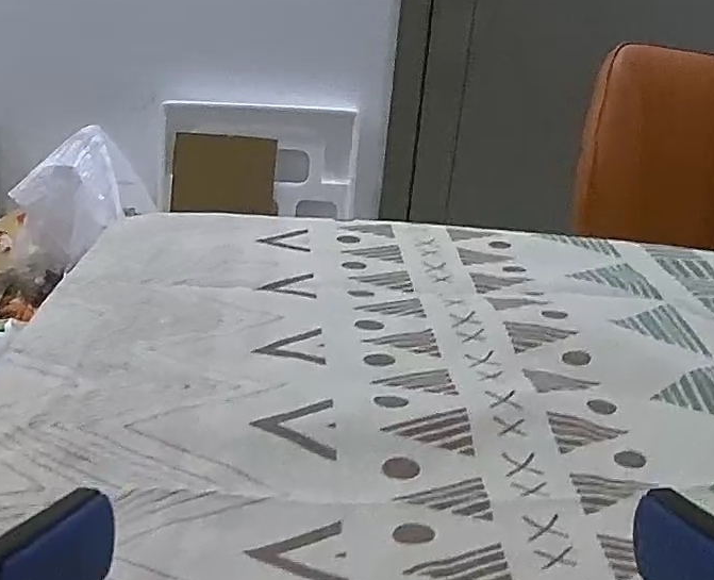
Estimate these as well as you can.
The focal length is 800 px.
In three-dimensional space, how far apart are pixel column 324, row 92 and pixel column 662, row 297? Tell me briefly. That's roughly 136.7cm.
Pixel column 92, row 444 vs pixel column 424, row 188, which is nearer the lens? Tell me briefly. Looks like pixel column 92, row 444.
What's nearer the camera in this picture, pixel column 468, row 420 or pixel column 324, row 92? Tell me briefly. I'd say pixel column 468, row 420.
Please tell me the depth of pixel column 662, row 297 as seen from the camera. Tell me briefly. That's 58.7cm.
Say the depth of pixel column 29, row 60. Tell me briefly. Maybe 176.6cm.
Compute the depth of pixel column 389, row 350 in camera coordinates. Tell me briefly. Pixel column 389, row 350 sits about 48.3cm away.
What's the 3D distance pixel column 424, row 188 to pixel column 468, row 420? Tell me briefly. 154.7cm or so.
